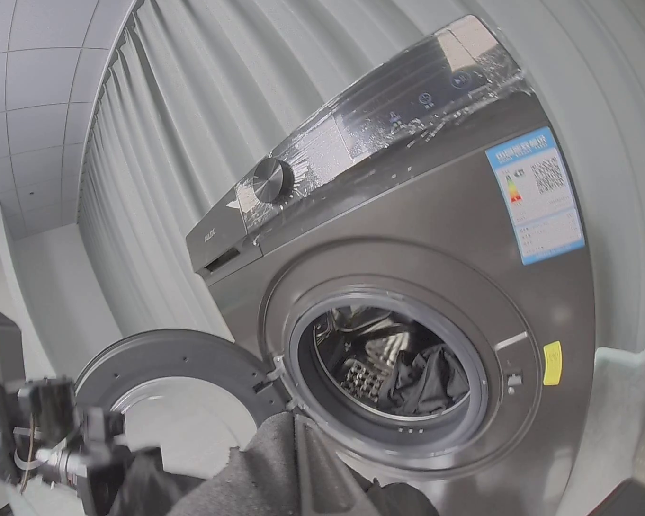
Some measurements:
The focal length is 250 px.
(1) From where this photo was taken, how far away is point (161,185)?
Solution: 1284mm.
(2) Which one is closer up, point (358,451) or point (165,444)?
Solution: Point (165,444).
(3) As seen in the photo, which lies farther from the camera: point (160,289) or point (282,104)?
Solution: Point (160,289).
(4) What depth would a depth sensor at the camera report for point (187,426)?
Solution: 330mm.
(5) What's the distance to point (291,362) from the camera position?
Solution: 417mm.
